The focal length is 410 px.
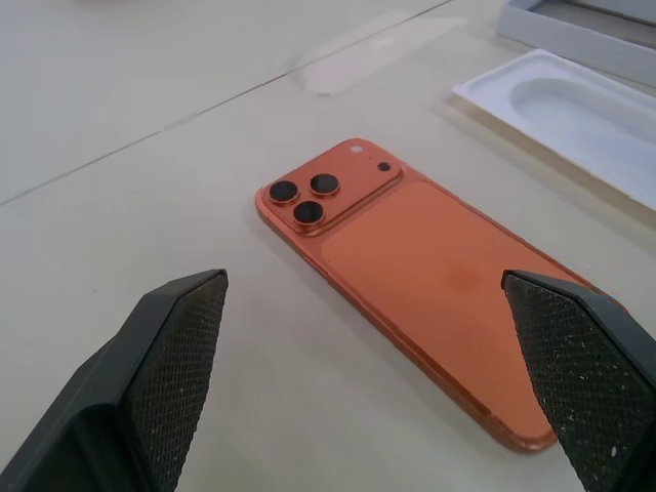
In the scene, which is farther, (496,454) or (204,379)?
(496,454)

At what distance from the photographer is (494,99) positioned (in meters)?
0.247

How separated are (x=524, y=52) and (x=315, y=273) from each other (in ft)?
0.820

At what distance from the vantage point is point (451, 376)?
13.8 cm

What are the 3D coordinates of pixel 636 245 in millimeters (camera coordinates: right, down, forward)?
(142, -1, 184)

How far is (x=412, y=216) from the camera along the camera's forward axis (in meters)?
0.191

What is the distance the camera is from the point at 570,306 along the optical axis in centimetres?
7.6

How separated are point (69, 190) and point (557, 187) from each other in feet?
0.854

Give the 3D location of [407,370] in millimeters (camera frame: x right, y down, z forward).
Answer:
(30, 46, 152)

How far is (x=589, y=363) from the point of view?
6.9 cm

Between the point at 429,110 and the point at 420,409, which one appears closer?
the point at 420,409

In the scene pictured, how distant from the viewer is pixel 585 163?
20.7 centimetres

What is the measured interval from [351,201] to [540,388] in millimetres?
125

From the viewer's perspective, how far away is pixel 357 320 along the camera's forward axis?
6.53 inches

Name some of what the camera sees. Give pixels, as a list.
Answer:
- phone (429, 268)

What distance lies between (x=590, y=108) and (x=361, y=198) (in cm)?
17.3

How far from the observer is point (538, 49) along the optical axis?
0.930 feet
